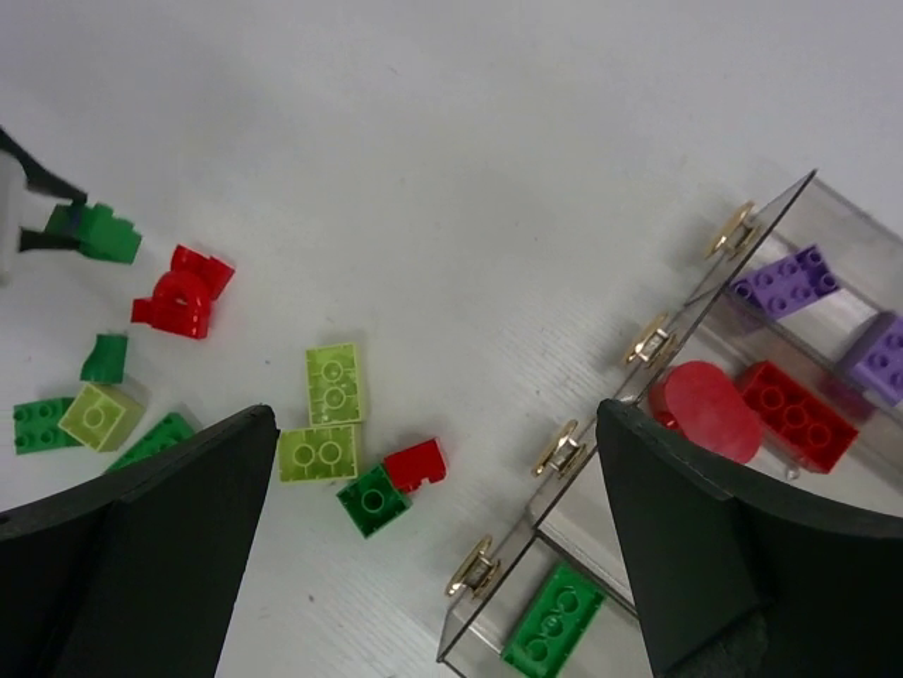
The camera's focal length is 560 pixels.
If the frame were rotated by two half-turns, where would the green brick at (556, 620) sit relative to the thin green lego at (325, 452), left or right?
Right

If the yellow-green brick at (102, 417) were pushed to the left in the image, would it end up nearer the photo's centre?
No

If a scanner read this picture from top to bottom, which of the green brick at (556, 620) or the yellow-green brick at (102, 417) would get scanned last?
The green brick

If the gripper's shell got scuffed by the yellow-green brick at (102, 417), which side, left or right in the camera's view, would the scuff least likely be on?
Right

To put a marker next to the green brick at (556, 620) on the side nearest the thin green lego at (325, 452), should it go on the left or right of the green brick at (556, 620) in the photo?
Left

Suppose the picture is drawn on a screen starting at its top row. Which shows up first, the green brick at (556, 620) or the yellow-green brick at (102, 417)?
The yellow-green brick

